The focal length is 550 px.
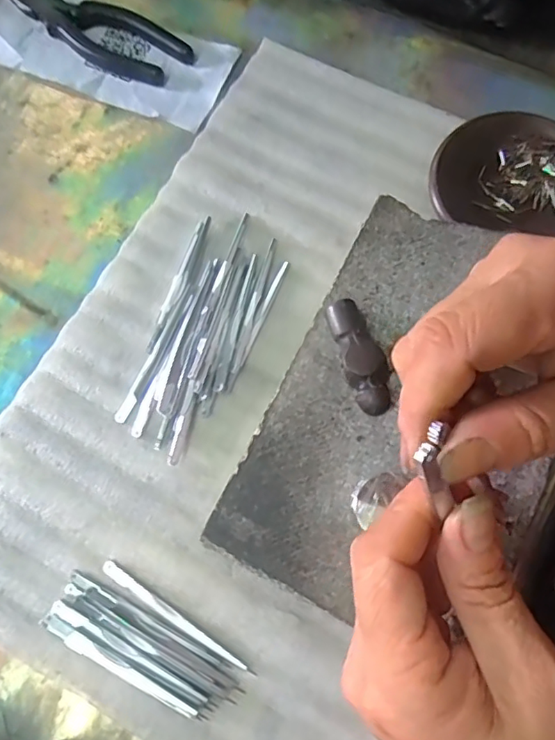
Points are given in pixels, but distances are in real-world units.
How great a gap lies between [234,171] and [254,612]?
30.7cm

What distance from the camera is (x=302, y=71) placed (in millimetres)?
437

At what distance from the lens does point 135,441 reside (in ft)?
1.170

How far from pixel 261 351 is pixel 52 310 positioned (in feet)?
0.501

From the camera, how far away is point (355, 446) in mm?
296

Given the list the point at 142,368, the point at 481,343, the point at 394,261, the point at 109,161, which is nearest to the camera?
the point at 481,343

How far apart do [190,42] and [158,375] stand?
11.31 inches

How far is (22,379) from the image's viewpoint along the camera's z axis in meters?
0.376

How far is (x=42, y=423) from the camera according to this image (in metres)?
0.361

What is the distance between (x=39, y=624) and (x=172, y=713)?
0.094 metres

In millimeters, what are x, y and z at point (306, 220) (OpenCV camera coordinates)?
(21, -109, 399)

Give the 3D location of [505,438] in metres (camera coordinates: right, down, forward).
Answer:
(0.065, 0.020, 0.156)

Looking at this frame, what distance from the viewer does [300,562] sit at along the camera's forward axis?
28.0cm

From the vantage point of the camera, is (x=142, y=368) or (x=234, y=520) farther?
(x=142, y=368)

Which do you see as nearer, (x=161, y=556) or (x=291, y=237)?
(x=161, y=556)

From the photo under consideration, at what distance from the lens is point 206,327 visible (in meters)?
0.366

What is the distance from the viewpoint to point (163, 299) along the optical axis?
38.3 cm

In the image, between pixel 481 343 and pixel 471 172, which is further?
pixel 471 172

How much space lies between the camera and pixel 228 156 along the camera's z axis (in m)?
0.417

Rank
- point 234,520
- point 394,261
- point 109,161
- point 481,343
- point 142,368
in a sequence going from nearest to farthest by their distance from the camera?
point 481,343 < point 234,520 < point 394,261 < point 142,368 < point 109,161

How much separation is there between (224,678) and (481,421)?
0.245 metres

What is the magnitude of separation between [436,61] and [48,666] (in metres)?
0.506

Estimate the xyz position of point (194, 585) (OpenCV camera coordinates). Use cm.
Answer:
(-5.0, 13.0, 33.1)
